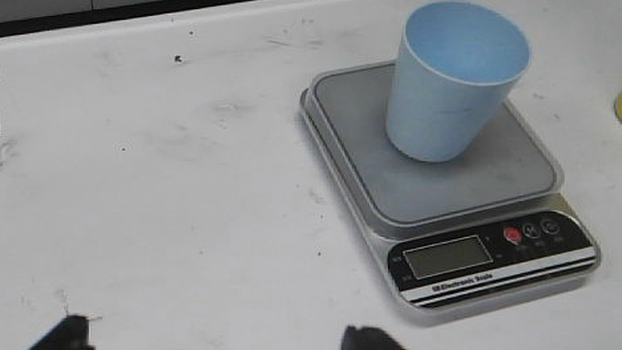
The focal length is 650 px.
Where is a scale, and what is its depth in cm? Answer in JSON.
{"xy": [471, 233], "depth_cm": 42.7}
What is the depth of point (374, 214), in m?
0.42
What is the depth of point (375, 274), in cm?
43.1
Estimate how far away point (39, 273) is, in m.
0.42
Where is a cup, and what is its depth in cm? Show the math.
Position in the image: (464, 53)
Edges: (400, 47), (494, 113)
Span in pixels = √((494 − 400)² + (113 − 47)²) = 115 px
Actual span ≈ 7.1 cm
Distance from the camera = focal length × actual span ÷ span in pixels = 650 × 7.1 ÷ 115 = 40.1 cm
